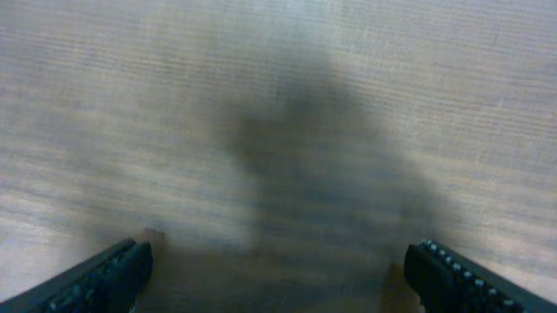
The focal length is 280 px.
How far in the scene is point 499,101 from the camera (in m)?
0.129

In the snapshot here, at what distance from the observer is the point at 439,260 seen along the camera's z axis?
83mm

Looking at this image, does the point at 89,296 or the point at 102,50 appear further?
the point at 102,50

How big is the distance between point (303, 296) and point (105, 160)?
92 mm

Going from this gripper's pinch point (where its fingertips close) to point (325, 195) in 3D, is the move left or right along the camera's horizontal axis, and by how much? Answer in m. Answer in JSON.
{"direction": "right", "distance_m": 0.018}

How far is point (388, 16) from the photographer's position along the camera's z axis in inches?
5.70

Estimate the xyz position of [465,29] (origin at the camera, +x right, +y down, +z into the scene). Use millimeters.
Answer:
(95, -65, 144)

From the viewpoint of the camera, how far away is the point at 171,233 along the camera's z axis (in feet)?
0.340

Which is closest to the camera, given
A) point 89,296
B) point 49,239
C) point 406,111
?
point 89,296

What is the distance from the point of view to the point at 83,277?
0.068 m

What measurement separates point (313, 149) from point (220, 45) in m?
0.068

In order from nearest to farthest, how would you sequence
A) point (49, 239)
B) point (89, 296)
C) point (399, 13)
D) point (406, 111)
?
1. point (89, 296)
2. point (49, 239)
3. point (406, 111)
4. point (399, 13)

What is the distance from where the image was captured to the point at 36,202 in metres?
0.105

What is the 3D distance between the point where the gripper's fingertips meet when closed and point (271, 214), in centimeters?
1.7

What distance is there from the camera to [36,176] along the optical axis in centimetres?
10.9

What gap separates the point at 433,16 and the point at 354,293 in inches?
5.54

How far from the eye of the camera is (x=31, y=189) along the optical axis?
10.7 cm

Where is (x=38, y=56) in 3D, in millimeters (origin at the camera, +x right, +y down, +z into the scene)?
(-111, -46, 128)

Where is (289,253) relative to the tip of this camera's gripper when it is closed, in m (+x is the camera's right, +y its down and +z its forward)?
(0.004, 0.001, 0.008)

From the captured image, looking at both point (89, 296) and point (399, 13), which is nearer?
point (89, 296)

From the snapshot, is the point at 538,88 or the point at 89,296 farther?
the point at 538,88

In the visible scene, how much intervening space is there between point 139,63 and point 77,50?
0.100 feet

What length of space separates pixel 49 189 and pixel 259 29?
0.372ft

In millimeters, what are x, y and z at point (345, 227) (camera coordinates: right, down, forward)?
(25, 27, 107)

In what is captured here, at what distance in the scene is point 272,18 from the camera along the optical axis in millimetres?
141

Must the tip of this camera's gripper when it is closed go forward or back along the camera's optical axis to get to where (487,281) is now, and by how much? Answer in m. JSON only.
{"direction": "back", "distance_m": 0.030}

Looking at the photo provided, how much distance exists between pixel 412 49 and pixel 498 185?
73mm
